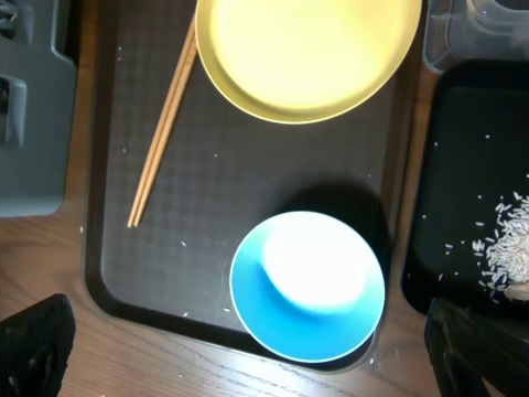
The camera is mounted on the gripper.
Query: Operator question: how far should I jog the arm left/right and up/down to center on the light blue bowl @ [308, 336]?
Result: 53 mm to the right / 163 mm down
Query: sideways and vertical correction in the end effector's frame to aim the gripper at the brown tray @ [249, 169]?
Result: 3 mm to the right / 44 mm down
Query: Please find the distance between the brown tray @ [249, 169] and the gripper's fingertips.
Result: Roughly 247 mm
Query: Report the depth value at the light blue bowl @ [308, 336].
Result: Roughly 303 mm
